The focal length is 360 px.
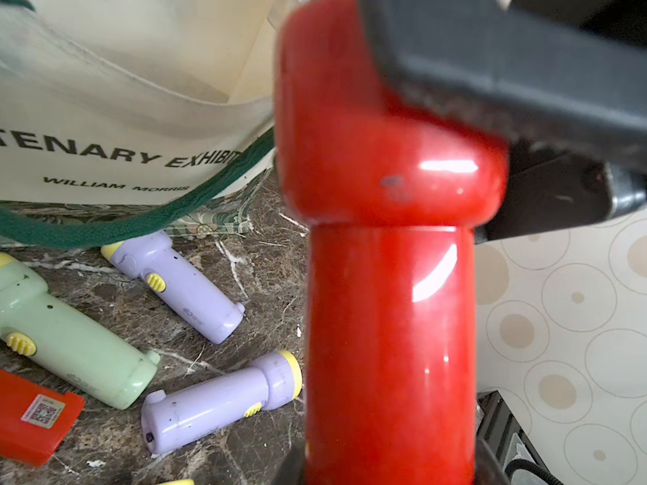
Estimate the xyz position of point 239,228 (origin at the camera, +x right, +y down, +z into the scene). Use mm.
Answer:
(-94, -15, 454)

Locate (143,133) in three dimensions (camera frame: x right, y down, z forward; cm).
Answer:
(-8.6, -5.0, 19.9)

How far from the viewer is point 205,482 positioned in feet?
0.954

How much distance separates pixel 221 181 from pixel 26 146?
102mm

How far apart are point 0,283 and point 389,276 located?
281 mm

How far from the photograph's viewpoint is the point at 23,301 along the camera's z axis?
0.260m

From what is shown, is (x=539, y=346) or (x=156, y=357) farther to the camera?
(x=539, y=346)

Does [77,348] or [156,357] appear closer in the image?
[77,348]

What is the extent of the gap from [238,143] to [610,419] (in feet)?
2.125

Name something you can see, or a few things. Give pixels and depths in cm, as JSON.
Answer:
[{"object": "red flashlight", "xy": [392, 324], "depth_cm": 6.2}, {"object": "cream tote bag", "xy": [93, 71], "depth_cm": 16.2}]

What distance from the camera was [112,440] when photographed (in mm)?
277

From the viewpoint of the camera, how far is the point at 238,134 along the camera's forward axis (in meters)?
0.239

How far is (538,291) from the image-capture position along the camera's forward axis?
54.4 centimetres

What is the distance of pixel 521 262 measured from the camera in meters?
0.555

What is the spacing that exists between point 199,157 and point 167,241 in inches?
5.07

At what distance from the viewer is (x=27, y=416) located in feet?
0.776

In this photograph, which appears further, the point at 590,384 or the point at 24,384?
the point at 590,384

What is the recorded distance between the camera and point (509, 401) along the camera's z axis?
59.9cm
